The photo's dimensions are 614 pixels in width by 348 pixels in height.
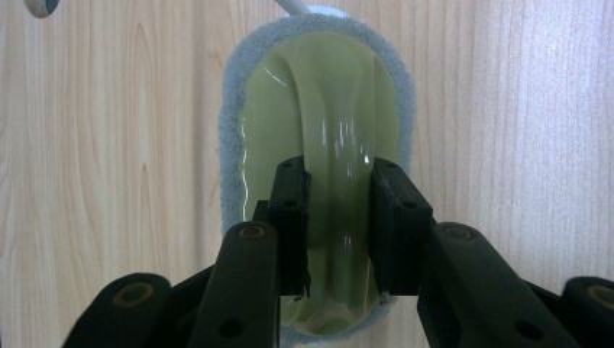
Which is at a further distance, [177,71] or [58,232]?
[58,232]

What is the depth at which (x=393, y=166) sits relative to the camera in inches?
3.92

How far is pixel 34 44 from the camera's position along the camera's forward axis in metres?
0.256

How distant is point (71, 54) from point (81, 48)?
0.039 ft

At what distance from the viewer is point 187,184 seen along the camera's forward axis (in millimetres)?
212

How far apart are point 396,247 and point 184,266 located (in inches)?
7.24

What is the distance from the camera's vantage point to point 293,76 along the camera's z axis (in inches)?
3.84

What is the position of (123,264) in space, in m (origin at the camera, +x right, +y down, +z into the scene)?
(-0.141, 0.069, 0.240)

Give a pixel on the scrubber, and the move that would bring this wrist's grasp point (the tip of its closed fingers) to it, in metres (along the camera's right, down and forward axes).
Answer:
[319,109], offset (-0.006, -0.027, -0.018)

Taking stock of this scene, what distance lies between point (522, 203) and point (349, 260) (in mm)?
102

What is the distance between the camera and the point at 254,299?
5.4 centimetres

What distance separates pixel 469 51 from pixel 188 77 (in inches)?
6.50

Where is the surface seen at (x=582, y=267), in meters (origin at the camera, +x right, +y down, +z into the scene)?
(0.124, 0.042, 0.140)

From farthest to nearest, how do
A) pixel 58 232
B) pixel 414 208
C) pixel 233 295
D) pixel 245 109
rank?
pixel 58 232
pixel 245 109
pixel 414 208
pixel 233 295

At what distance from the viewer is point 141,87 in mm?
220

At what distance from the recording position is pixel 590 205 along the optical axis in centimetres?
13.8

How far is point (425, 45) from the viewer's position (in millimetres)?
156

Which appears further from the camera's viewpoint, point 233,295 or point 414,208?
point 414,208
